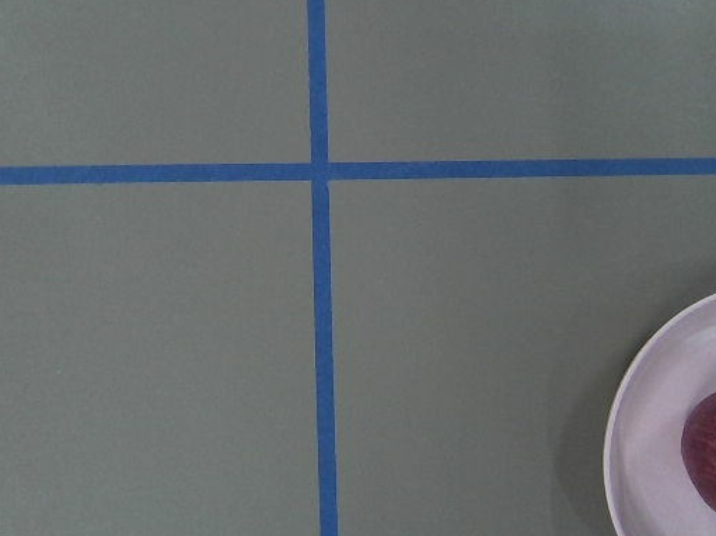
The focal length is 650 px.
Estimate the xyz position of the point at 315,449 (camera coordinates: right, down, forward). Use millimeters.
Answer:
(-24, 105, 374)

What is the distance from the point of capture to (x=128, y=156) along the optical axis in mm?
376

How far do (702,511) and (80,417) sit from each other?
1.194 ft

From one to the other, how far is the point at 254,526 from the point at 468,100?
277 millimetres

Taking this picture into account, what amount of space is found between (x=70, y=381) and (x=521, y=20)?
0.34 metres

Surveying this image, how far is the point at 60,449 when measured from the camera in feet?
1.21

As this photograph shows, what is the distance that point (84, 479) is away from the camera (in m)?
0.37

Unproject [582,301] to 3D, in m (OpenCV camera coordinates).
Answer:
(0.133, 0.020, 0.383)

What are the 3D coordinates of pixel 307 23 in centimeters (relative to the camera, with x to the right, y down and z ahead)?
(-2.9, -14.3, 38.3)

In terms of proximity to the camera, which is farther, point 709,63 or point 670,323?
point 709,63

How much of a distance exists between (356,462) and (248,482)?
0.205 feet

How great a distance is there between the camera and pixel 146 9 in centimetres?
37.9

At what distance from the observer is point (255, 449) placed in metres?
0.37

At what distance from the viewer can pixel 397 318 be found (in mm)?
379

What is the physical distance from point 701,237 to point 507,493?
19.3 centimetres

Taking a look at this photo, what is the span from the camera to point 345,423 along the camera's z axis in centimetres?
37.5

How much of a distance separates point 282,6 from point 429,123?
11.0 centimetres

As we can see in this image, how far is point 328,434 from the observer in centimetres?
37.4

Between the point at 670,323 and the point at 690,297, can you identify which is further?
the point at 690,297

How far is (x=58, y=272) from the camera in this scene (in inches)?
14.66
